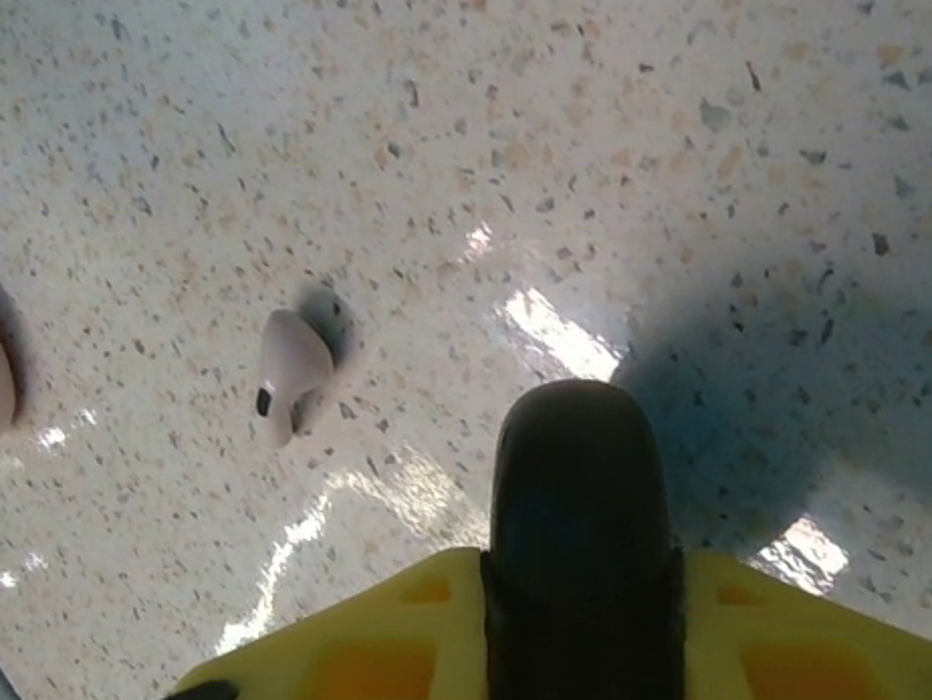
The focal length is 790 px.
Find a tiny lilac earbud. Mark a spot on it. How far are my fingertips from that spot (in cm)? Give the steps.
Where the fingertips would meet: at (587, 596), depth ≈ 9.3 cm
Tiny lilac earbud: at (297, 364), depth ≈ 14.8 cm
Forward = object depth − fingertip depth = 14.8 − 9.3 = 5.5 cm
Right of the fingertips ≈ -5.4 cm
Down from the fingertips ≈ -2.3 cm
Distance = √(forward² + right² + down²) = √(5.5² + (-5.4)² + (-2.3)²) = 8.0 cm
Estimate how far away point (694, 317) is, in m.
0.114
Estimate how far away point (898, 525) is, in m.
0.106
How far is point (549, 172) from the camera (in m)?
0.121
